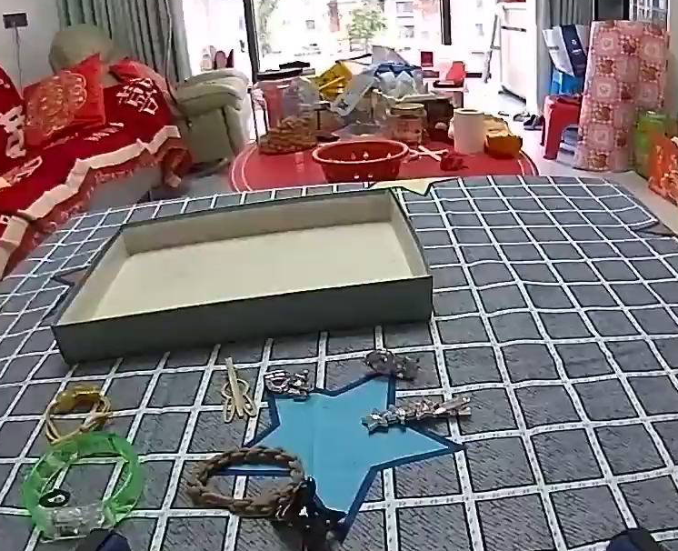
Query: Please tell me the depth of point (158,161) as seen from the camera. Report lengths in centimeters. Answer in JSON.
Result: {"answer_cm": 229.1}
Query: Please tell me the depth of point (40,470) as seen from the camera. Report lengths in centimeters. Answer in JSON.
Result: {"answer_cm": 29.1}
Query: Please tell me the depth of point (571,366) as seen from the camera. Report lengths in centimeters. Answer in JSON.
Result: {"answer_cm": 34.2}
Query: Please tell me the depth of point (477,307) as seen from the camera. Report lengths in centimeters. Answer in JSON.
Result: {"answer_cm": 41.7}
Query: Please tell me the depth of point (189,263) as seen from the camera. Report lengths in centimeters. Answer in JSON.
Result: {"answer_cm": 53.3}
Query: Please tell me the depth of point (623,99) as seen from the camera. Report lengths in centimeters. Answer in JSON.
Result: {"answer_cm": 239.3}
